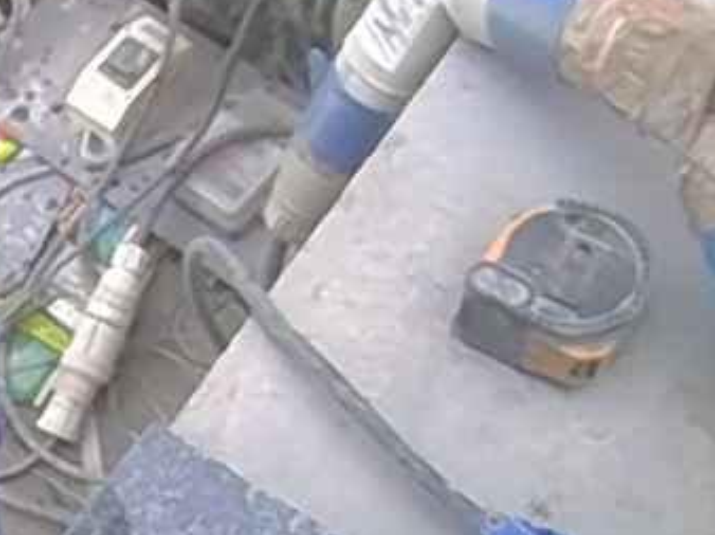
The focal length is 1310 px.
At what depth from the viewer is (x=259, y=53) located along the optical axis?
4.774ft

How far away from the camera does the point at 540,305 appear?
1.756 feet

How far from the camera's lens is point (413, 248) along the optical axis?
23.45 inches

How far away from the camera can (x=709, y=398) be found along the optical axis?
21.78 inches

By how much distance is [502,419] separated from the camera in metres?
0.55

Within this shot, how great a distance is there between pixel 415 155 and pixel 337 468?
0.16 meters

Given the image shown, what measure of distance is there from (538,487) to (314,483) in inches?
3.56

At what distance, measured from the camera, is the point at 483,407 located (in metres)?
0.55

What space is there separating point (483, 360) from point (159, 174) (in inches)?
33.79

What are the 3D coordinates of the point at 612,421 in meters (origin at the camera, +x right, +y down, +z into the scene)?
(0.103, 0.064, 0.548)

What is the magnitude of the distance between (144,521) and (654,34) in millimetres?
279

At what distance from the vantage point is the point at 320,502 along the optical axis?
535mm

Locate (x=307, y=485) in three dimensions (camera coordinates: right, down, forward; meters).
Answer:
(-0.020, 0.091, 0.539)

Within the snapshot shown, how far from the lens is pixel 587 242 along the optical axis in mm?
552

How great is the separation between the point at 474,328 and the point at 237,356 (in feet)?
0.33

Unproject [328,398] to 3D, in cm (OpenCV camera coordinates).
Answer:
(-1.2, 5.5, 55.0)

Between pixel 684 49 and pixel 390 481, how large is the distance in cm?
20.3

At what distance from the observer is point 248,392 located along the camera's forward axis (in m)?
0.56
